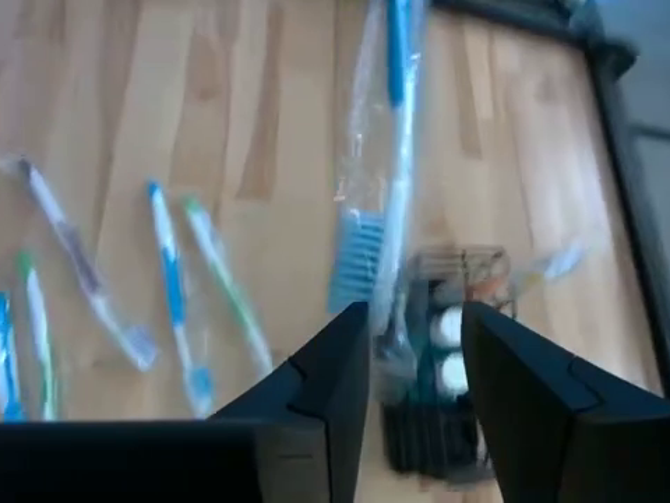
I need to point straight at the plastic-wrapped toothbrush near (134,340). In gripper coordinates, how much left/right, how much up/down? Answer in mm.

Move 187 mm to the left and 120 mm down.

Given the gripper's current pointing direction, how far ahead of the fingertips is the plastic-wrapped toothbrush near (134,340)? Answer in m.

It's 0.183 m.

